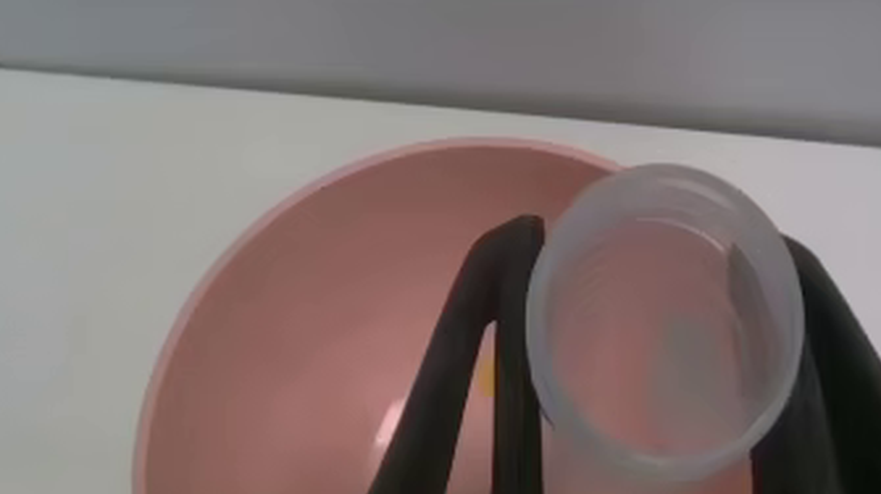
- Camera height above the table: 258 millimeters
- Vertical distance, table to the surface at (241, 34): 29 millimeters
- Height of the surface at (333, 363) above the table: 31 millimeters
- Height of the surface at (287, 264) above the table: 60 millimeters
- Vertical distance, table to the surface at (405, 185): 63 millimeters
